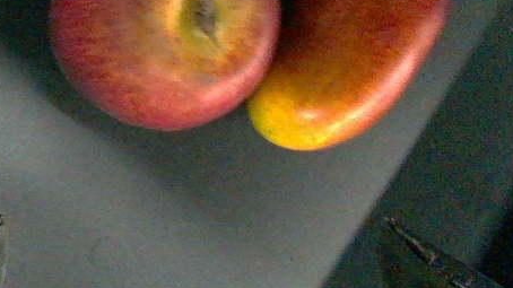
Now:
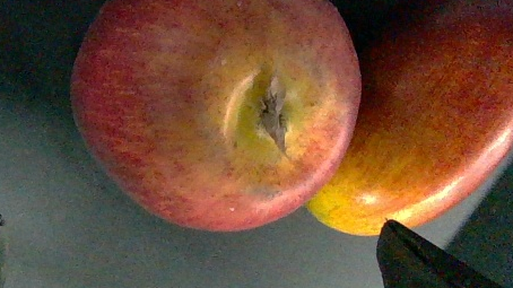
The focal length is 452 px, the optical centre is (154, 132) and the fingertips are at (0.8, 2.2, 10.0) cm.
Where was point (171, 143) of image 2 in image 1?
[128, 39]
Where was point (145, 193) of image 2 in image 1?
[110, 90]
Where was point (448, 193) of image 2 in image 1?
[368, 101]
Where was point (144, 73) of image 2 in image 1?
out of view
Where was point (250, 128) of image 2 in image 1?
[188, 27]
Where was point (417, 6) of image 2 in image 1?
out of view
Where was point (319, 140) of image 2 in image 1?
[244, 38]
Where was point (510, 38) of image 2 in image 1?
out of view
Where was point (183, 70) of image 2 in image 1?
out of view
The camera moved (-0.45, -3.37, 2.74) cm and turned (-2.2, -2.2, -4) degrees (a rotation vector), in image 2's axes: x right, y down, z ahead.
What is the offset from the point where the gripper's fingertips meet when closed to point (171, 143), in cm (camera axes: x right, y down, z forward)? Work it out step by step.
In image 1: (128, 39)
Lens distortion: small
Without the rotation = (128, 39) rotated by (2.2, 2.2, 4) degrees = (152, 20)
Disparity in y = 20 - 143 = -123 px
Pixels from centre = 20 - 132 = -112 px
Depth = (focal length * move down - pixels from centre * move ahead) / disparity = (452 * (-3.37) - (-112) * 2.74) / (-123) = (-1523.24 - (-306.88)) / (-123) = -1216.36 / (-123) = 9.9 cm
Right of the camera = (x - centre x) * depth / focal length = (171 - 154) * 9.9 / 452 = 0.4 cm
Down from the camera = (y - centre y) * depth / focal length = (143 - 132) * 9.9 / 452 = 0.2 cm
Offset = (right, down, depth) - fingertips = (0.4, 0.2, 9.9) - (0.8, 2.2, 10.0) = (-0.4, -2.0, -0.1) cm
If I closed now, would that point be between the fingertips? no
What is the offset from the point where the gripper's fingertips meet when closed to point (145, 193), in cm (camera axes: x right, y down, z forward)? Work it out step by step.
In image 1: (110, 90)
Lens distortion: small
Without the rotation = (110, 90) rotated by (2.2, 2.2, 4) degrees = (131, 70)
Disparity in y = 70 - 193 = -123 px
Pixels from centre = 70 - 132 = -62 px
Depth = (focal length * move down - pixels from centre * move ahead) / disparity = (452 * (-3.37) - (-62) * 2.74) / (-123) = (-1523.24 - (-169.88)) / (-123) = -1353.36 / (-123) = 11.0 cm
Right of the camera = (x - centre x) * depth / focal length = (145 - 154) * 11.0 / 452 = -0.2 cm
Down from the camera = (y - centre y) * depth / focal length = (193 - 132) * 11.0 / 452 = 1.5 cm
Offset = (right, down, depth) - fingertips = (-0.2, 1.5, 11.0) - (0.8, 2.2, 10.0) = (-1.0, -0.7, 1.0) cm
If I closed now, would that point be between the fingertips? maybe
